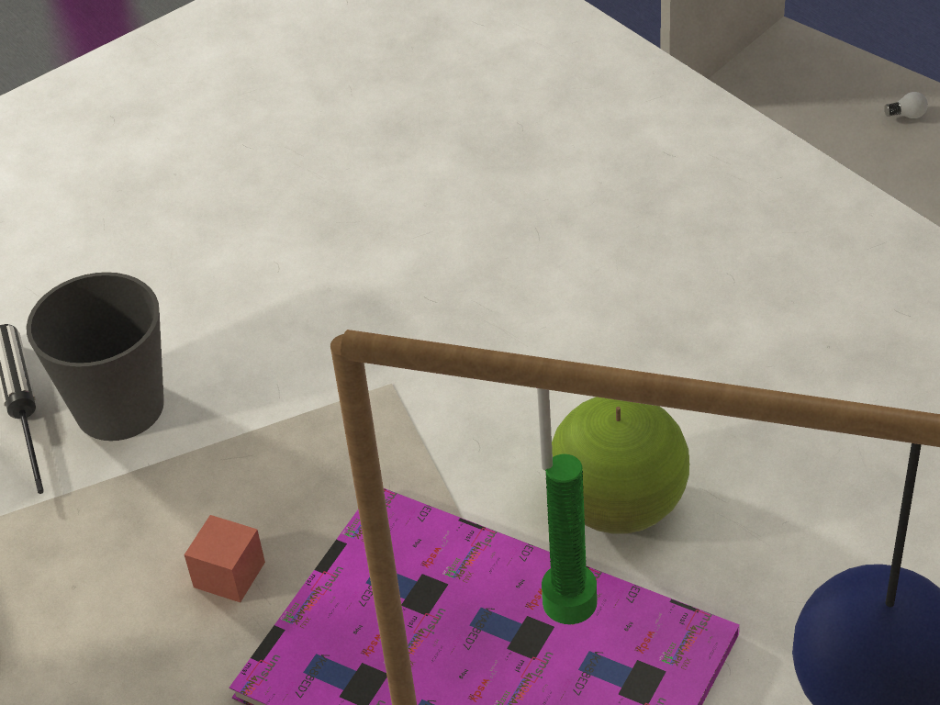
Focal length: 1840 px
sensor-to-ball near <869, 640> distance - 57.8 centimeters.
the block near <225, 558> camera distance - 106.7 centimeters.
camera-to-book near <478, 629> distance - 104.6 centimeters.
